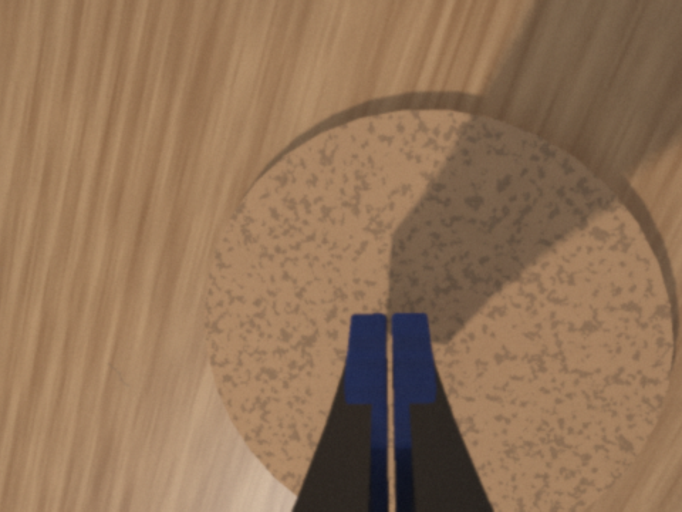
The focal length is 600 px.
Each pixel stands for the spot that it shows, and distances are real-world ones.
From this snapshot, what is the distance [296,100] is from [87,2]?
5.2 centimetres

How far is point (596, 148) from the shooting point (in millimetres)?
117

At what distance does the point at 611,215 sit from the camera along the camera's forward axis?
11.6 cm

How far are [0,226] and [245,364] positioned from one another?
0.236ft

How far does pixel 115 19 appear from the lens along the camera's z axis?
13.6 cm

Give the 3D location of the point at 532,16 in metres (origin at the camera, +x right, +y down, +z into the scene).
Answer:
(0.037, -0.047, 0.114)

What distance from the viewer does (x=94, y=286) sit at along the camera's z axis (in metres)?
0.155

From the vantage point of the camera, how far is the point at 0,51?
145 millimetres

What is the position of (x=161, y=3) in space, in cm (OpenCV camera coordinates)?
(-3.9, -5.4, 13.3)

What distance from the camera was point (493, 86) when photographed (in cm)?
11.9

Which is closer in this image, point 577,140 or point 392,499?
point 577,140

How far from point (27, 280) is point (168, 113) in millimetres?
60

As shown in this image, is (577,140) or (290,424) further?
(290,424)

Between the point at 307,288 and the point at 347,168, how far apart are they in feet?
0.094

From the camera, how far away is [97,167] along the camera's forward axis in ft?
0.481

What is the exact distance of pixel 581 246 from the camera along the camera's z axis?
119 millimetres
